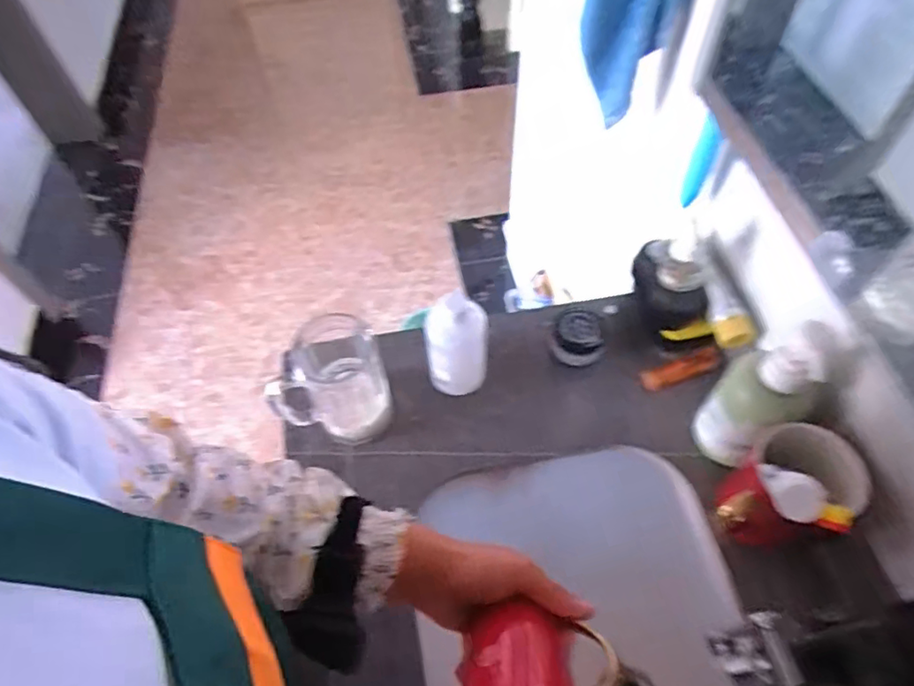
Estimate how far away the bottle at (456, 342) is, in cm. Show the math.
Endpoints: (456, 289), (456, 396)
Actual size ≈ 10.8 cm
Size in the image = 396 - 289 = 107 px
Focal length ≈ 580 px
Distance = focal length · actual size / size in the image = 580 · 10.8 / 107 = 58.5 cm
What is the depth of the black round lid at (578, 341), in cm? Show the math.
Endpoints: (577, 308), (577, 367)
Actual size ≈ 6.5 cm
Size in the image = 367 - 308 = 59 px
Distance = focal length · actual size / size in the image = 580 · 6.5 / 59 = 63.9 cm
